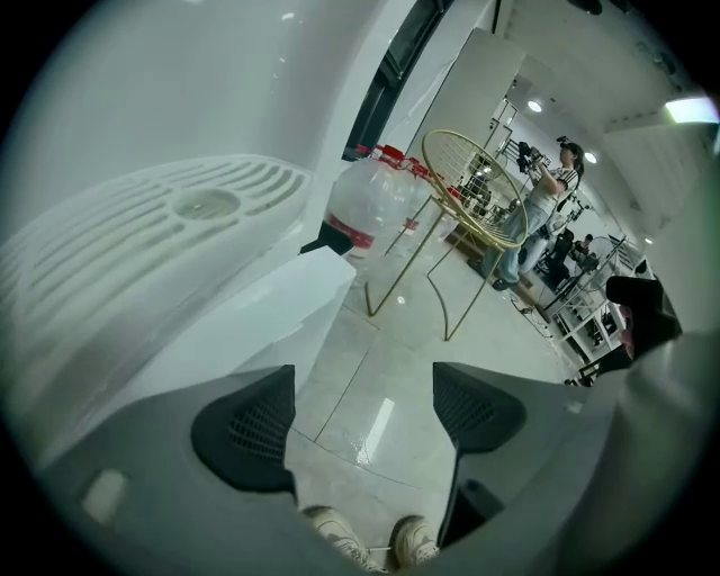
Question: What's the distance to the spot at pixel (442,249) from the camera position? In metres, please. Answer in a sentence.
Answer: Relative to the camera, the spot at pixel (442,249) sits at a depth of 1.612 m.

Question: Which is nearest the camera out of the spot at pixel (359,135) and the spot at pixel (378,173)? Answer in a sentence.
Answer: Looking at the spot at pixel (359,135) and the spot at pixel (378,173), the camera sits closer to the spot at pixel (378,173).

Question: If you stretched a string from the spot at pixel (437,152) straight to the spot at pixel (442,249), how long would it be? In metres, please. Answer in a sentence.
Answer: The actual distance between the spot at pixel (437,152) and the spot at pixel (442,249) is close to 0.900 m.

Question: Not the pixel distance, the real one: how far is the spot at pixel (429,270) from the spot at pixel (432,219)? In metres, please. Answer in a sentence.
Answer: The distance of the spot at pixel (429,270) from the spot at pixel (432,219) is about 0.342 m.

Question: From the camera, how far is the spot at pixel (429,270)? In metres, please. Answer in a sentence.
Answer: The spot at pixel (429,270) is at a depth of 1.127 m.

